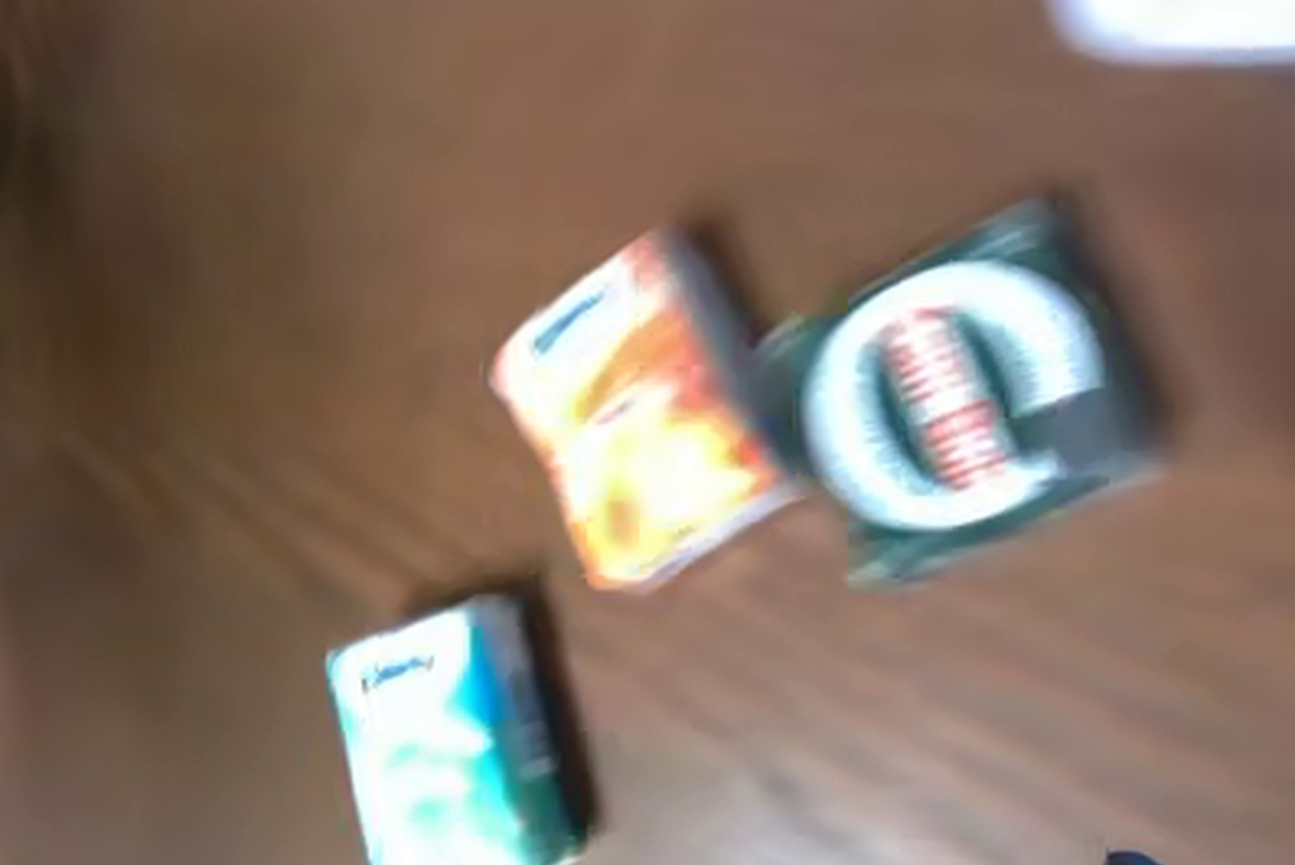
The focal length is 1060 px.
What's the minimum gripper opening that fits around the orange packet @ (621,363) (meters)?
0.058 m.
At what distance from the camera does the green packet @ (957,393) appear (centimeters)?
22.7 cm.
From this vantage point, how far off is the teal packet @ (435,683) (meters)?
0.278 m.
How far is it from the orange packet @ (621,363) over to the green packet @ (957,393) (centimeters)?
7.9 cm.
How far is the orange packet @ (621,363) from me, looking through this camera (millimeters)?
254 mm.
